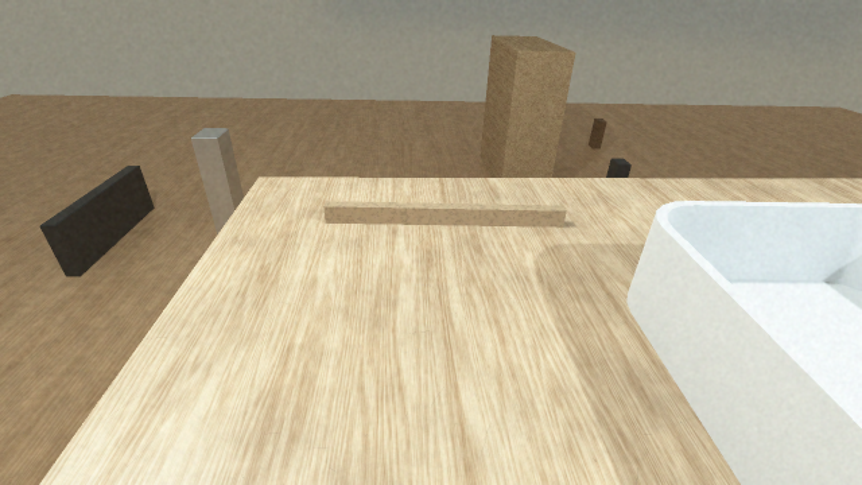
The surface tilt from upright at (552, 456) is 90°.
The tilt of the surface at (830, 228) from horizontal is 90°.
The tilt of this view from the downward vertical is 58°.
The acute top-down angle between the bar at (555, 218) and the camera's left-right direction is 1°.
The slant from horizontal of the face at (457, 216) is 88°.
